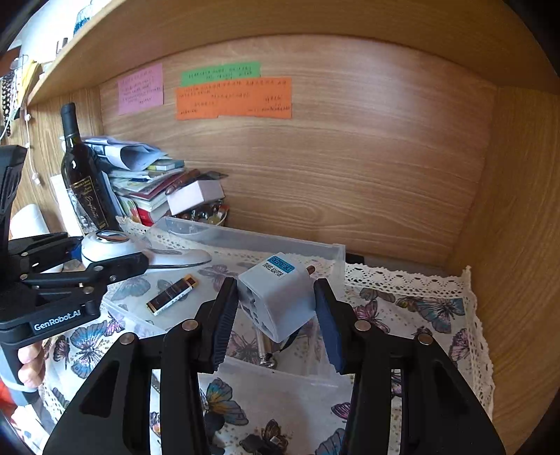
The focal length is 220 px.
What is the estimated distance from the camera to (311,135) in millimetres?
283

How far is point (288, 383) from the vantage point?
6.98 inches

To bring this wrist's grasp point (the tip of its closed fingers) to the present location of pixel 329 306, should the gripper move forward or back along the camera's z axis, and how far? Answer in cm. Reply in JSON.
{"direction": "back", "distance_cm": 4.3}

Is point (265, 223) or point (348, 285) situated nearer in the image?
point (348, 285)

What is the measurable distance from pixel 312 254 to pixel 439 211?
226 mm

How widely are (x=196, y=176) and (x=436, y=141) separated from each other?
37.1 centimetres

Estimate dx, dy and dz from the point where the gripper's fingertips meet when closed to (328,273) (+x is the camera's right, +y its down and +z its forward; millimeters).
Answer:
(74, 22, 163)

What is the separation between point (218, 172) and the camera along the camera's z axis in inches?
14.13

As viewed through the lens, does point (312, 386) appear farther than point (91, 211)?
No

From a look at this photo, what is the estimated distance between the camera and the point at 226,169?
1.158 ft

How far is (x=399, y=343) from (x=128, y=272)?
0.17m

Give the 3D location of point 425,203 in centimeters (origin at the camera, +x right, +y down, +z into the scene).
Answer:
(23.6, -4.4, 27.7)

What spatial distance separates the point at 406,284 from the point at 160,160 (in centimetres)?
46.3

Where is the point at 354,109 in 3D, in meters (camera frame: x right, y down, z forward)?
(0.107, -0.165, 0.243)

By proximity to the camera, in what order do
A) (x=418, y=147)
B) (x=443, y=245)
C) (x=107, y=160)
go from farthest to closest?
(x=443, y=245)
(x=107, y=160)
(x=418, y=147)

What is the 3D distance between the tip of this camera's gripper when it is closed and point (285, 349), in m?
0.12

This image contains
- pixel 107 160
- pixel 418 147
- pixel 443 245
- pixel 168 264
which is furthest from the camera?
pixel 443 245

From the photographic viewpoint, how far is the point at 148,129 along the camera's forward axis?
34.5 cm

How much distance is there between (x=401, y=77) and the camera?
193mm

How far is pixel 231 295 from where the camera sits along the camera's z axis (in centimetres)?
9.6

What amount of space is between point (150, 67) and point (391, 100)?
40.9cm

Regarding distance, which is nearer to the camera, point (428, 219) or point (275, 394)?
point (275, 394)

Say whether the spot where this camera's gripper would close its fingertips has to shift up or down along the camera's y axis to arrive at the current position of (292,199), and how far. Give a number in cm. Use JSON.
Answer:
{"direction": "up", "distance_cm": 8.9}

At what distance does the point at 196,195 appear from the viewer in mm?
309

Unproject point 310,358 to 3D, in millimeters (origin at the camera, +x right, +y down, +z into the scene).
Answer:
(38, 135, 200)

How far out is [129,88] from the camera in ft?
0.97

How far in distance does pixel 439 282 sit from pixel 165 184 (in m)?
0.46
